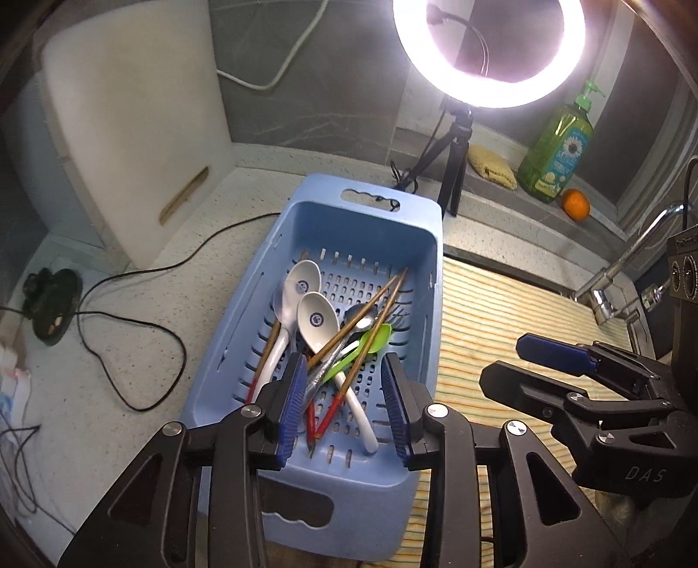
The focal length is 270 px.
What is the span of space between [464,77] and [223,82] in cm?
36.7

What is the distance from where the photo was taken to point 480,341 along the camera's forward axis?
27.8cm

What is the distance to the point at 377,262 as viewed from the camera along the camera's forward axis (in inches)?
13.46

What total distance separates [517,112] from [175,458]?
25.55 inches

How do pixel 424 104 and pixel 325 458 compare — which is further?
pixel 424 104

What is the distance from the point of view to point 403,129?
45.3cm

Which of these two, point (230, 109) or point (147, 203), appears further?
point (230, 109)

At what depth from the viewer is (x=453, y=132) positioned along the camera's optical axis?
30.3 cm

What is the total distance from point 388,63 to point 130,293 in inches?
18.91

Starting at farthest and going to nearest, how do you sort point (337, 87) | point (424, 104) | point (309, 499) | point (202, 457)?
point (424, 104)
point (337, 87)
point (309, 499)
point (202, 457)

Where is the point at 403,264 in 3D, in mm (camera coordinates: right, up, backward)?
(75, 32, -333)

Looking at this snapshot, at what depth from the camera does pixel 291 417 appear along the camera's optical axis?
0.273 feet

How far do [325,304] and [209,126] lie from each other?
35.0cm

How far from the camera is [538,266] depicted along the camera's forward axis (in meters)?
0.426

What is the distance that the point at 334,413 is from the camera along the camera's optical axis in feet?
0.728

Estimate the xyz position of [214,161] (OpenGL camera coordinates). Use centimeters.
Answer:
(-22.3, 22.2, -38.6)

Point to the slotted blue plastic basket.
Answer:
(429,279)

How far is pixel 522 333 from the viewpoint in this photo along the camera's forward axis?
11.47 inches
